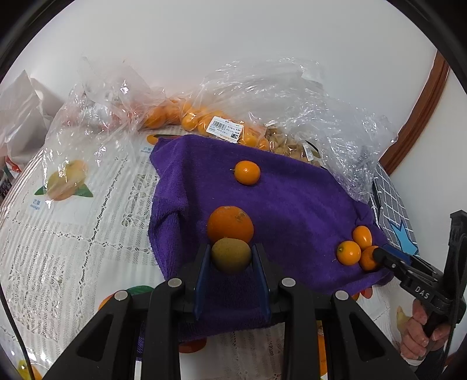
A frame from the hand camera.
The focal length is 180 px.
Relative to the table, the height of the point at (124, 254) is 0 millimeters.
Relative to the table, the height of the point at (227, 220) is 34 millimeters.
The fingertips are 33 millimeters off the table.
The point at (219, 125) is 27 millimeters above the table.
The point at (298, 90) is 137 millimeters above the table.
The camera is 144 millimeters above the table.
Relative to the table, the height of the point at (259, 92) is 98 millimeters.
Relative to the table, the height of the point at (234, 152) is 29 millimeters.
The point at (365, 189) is 56 millimeters above the table.
